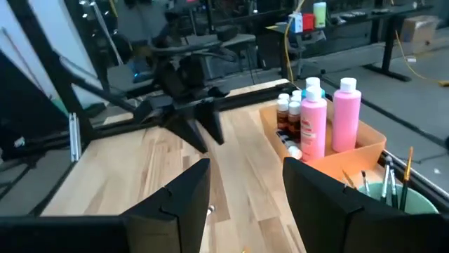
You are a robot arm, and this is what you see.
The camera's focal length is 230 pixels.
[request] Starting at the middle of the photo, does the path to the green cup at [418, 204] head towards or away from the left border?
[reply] Away from.
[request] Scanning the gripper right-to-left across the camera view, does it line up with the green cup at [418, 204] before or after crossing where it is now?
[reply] Before.
